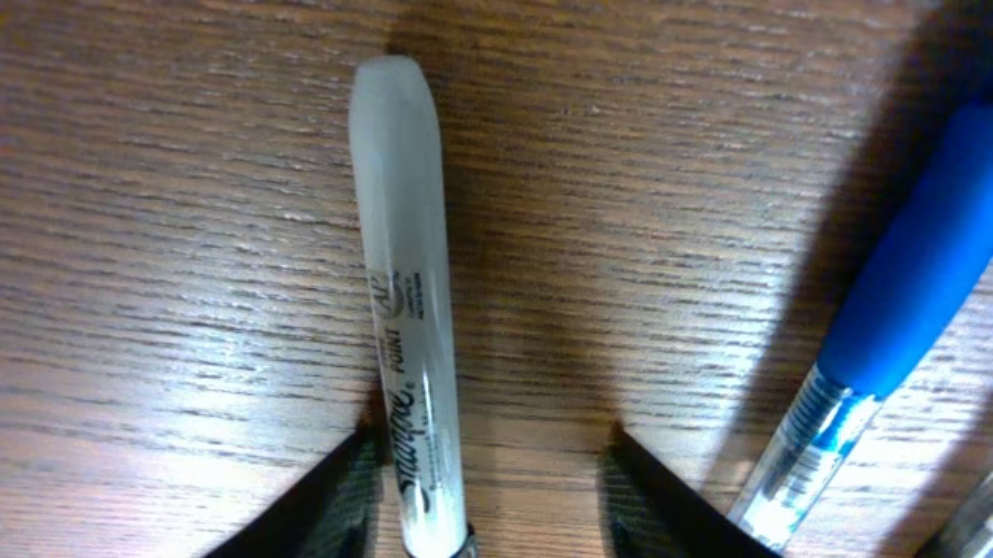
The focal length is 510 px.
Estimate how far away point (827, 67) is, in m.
0.062
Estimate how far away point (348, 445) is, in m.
0.085
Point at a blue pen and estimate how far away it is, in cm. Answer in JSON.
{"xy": [885, 341], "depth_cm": 6.9}
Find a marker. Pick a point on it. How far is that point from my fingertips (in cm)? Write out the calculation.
Where the fingertips would meet: at (492, 458), depth: about 9.5 cm
Marker: at (401, 279), depth: about 6.6 cm
Forward = object depth - fingertip depth = 6.6 - 9.5 = -2.9 cm
Right of the fingertips: about -1.2 cm
Down from the fingertips: about -3.4 cm
Straight-line distance = sqrt(forward^2 + right^2 + down^2) = sqrt((-2.9)^2 + (-1.2)^2 + (-3.4)^2) = 4.6 cm
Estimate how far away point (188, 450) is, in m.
0.097
